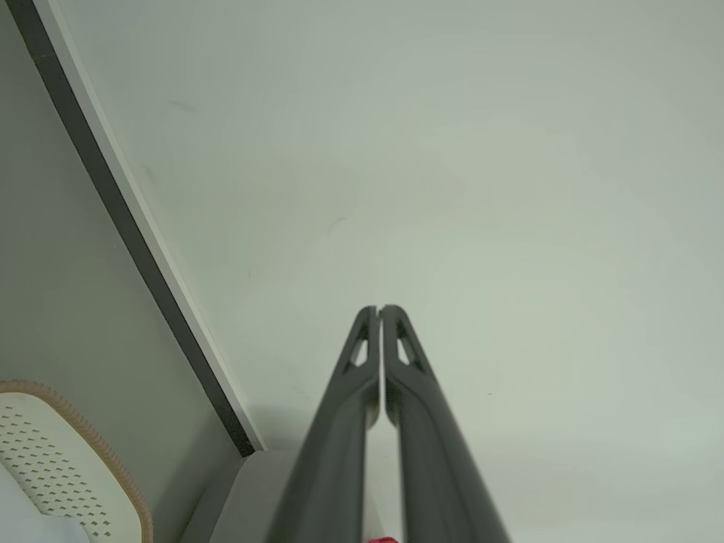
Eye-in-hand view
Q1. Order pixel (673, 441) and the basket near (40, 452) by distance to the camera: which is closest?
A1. The basket near (40, 452) is closest.

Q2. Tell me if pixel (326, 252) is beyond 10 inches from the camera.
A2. Yes.

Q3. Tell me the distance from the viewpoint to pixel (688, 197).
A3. That's 20.3 inches.

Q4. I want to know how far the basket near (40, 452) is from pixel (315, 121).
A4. Looks like 20.1 inches.

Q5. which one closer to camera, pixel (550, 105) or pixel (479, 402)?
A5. pixel (550, 105)

